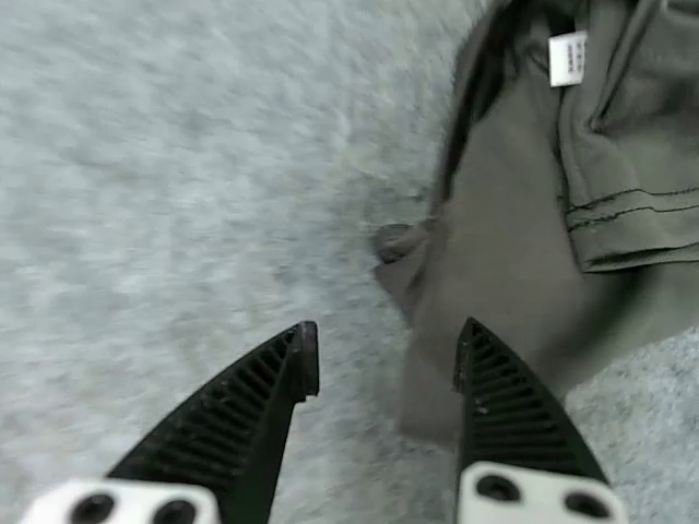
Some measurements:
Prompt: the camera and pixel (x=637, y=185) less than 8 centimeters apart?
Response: No.

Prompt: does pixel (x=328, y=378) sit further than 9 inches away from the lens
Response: No.

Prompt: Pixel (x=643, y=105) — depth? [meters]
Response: 0.173 meters.

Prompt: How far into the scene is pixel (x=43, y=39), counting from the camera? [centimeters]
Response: 16.2 centimeters.

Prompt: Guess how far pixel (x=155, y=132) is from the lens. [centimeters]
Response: 16.6 centimeters.

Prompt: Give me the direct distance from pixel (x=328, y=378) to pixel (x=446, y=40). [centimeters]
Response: 12.6 centimeters.

